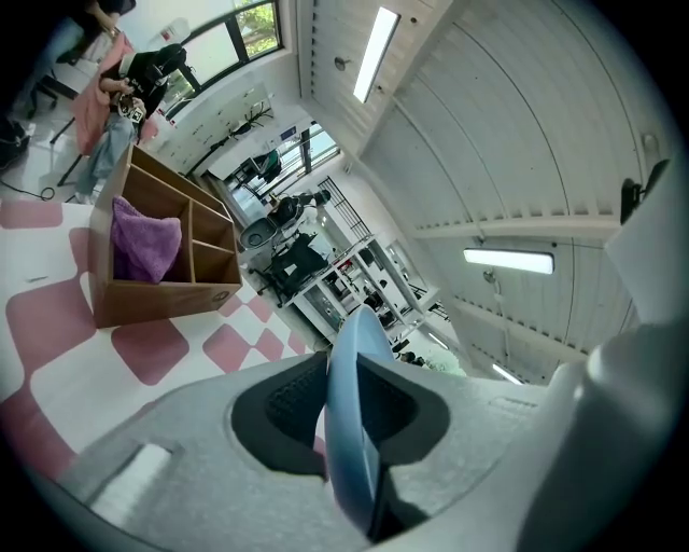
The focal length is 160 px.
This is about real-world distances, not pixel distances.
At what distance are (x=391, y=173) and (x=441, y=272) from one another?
226.8 centimetres

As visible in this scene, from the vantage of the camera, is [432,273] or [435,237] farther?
[432,273]

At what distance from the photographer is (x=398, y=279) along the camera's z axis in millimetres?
2874

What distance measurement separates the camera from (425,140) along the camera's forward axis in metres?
1.430

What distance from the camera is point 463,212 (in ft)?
5.985

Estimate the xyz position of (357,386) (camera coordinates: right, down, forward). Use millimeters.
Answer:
(12, 70, 88)

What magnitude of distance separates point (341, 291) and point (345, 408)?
10.472 feet

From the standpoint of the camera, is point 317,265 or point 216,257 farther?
point 317,265

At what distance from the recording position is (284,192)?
507.3cm

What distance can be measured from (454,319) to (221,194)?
18.411 feet

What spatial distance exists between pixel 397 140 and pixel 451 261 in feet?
7.314

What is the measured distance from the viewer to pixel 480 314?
8.273 ft

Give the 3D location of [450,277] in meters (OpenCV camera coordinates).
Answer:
(2.293, 0.086, 2.975)

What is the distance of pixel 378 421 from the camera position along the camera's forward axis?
7.2 centimetres

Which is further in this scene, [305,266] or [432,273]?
[432,273]

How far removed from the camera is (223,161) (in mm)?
2114

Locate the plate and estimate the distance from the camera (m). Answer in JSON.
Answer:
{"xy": [355, 419], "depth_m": 0.075}

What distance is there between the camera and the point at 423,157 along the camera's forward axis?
1.755m
